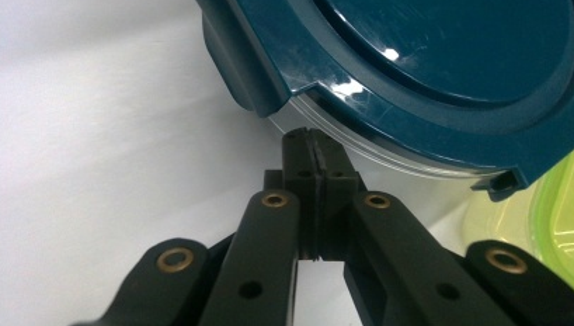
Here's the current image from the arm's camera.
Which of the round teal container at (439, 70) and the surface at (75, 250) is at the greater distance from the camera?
the surface at (75, 250)
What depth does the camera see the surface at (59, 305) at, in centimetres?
10.5 cm
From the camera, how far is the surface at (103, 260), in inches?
4.4 in
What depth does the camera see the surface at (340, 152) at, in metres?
0.095 m
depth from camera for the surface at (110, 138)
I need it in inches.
4.8 in
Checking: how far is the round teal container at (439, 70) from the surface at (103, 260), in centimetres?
13.1 cm
